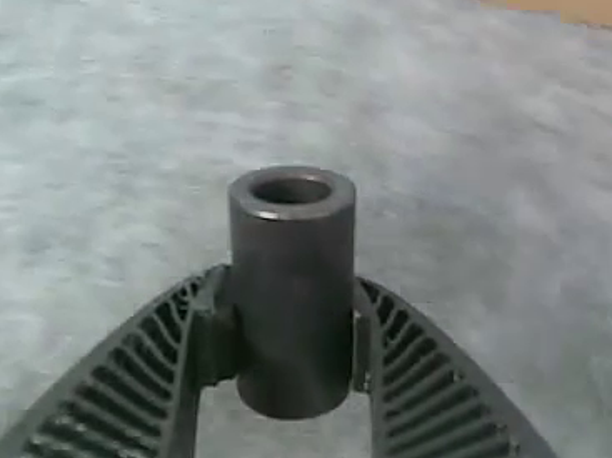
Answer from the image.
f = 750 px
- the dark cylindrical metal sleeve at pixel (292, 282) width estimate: 2.1 cm
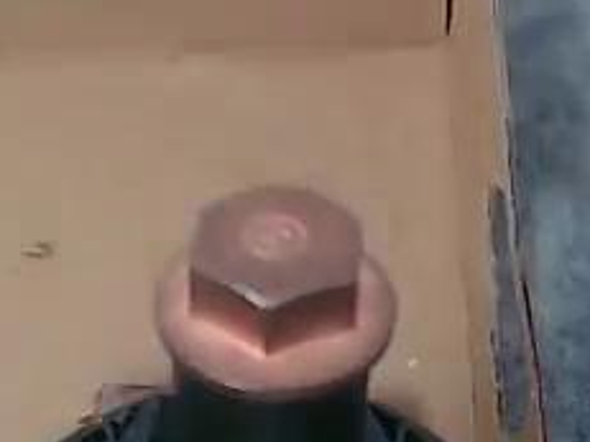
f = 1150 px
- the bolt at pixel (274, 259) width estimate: 1.5 cm
